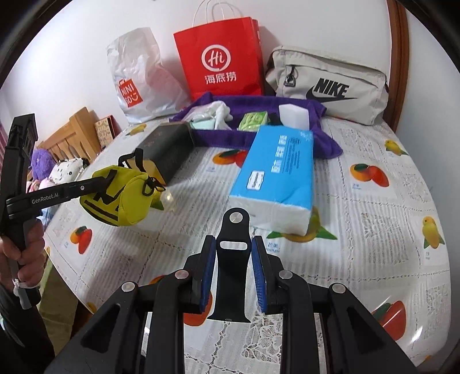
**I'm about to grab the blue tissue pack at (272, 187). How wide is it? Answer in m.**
Roughly 0.083 metres.

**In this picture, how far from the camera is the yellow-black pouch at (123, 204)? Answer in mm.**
Roughly 159 millimetres.

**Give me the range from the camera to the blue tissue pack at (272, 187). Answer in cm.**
Roughly 17.9 centimetres.

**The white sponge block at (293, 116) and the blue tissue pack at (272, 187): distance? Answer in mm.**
Roughly 189 millimetres.

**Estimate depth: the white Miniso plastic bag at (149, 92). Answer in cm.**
Roughly 41.7 centimetres.

